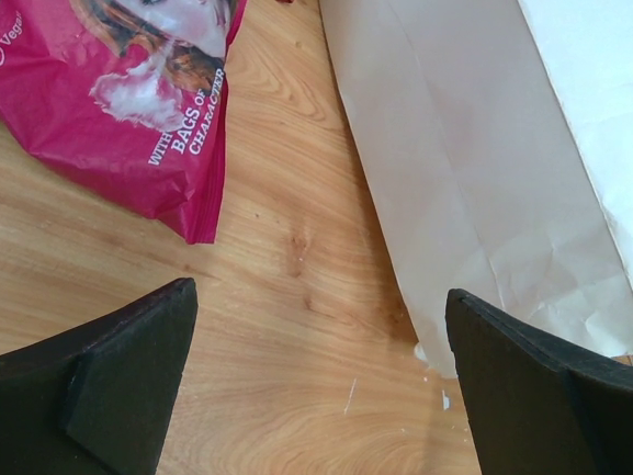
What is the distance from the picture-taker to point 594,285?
7.60 inches

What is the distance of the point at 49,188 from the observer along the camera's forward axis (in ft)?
0.622

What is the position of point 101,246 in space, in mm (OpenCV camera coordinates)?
(-100, 4, 198)

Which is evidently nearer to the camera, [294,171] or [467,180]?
[467,180]

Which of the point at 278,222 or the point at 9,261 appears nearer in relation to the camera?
the point at 9,261

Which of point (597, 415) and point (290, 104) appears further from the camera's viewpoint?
point (290, 104)

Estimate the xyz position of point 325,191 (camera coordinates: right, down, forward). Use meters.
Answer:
(0.006, -0.030, 0.281)

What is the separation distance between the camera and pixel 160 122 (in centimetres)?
18.6

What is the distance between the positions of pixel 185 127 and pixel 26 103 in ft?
0.194

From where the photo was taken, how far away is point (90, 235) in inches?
7.73

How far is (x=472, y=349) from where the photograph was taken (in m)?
0.121

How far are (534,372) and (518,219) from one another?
0.144 m

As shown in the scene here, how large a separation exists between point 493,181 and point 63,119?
0.199 meters

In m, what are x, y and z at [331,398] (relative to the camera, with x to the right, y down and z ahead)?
(0.009, 0.098, 0.260)

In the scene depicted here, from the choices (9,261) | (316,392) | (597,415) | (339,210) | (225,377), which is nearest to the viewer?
(597,415)

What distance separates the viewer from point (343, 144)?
0.973 ft

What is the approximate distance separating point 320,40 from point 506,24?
13.3 cm

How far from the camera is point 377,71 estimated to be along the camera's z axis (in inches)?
10.41

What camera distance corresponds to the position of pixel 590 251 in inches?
7.58

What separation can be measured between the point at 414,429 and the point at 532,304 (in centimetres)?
13.7

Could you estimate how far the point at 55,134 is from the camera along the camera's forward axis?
0.545ft

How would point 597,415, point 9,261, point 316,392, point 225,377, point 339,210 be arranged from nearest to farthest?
1. point 597,415
2. point 9,261
3. point 225,377
4. point 316,392
5. point 339,210
